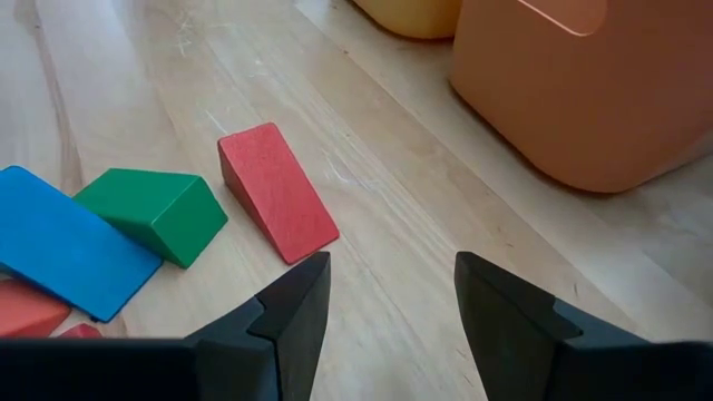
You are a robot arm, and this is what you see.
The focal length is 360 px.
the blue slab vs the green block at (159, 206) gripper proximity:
The green block
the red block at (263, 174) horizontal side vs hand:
Left
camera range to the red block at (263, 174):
6.4 inches
